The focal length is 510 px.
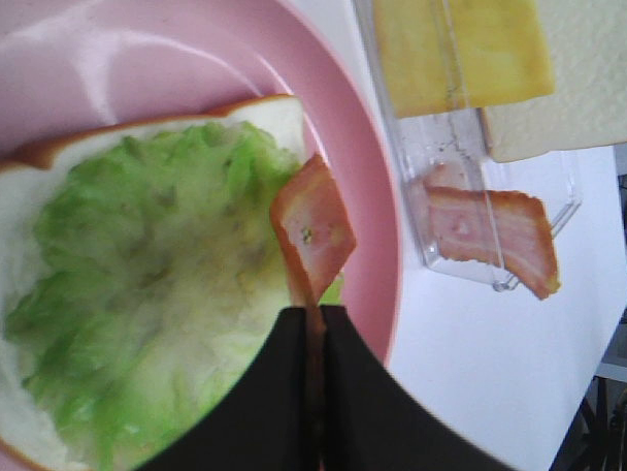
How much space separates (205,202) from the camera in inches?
6.47

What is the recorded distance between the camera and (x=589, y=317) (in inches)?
21.14

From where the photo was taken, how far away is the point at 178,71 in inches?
7.16

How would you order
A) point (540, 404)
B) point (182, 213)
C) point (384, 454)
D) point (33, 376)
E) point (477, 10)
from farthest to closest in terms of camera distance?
1. point (540, 404)
2. point (477, 10)
3. point (182, 213)
4. point (33, 376)
5. point (384, 454)

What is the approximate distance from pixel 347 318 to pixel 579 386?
0.497 meters

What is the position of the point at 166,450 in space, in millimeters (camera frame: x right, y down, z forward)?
(-19, 27, 67)

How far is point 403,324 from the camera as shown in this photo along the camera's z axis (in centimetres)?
30.1

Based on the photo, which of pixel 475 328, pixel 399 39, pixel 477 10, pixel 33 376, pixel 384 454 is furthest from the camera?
pixel 475 328

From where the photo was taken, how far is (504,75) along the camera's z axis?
8.72 inches

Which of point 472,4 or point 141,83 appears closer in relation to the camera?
point 141,83

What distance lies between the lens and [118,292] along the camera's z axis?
0.146 m

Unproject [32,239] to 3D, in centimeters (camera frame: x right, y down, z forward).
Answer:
(-7.4, 0.1, 13.4)

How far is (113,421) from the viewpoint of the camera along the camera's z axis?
149 millimetres

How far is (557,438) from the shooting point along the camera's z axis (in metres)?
0.478

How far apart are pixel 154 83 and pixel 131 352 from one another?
91 millimetres

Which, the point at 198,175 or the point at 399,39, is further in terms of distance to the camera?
the point at 399,39

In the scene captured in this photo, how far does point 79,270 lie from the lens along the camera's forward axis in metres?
0.139

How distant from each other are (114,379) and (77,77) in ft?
0.304

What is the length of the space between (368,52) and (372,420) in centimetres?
23.0

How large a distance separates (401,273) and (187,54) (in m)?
0.131

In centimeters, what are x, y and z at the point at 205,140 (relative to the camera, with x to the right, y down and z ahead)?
(-3.5, -3.1, 16.5)

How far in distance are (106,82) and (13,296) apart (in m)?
0.075
